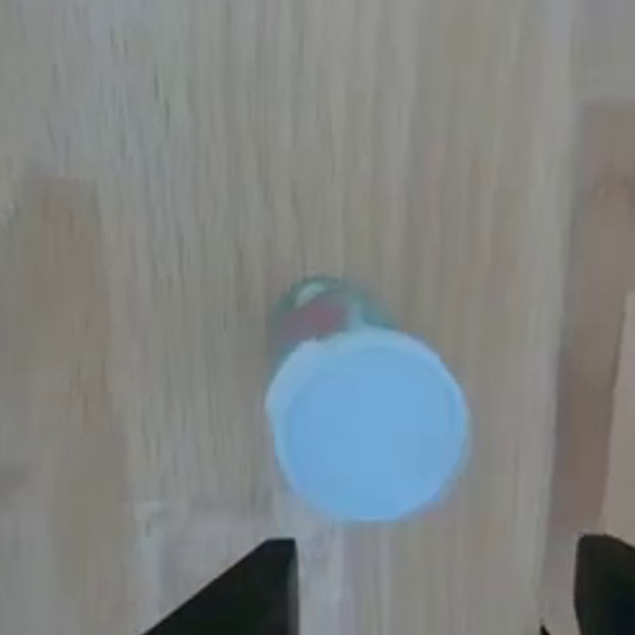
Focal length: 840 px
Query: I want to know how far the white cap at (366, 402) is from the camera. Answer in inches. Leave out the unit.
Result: 4.3
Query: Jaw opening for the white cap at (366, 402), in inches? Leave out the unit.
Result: 1.0
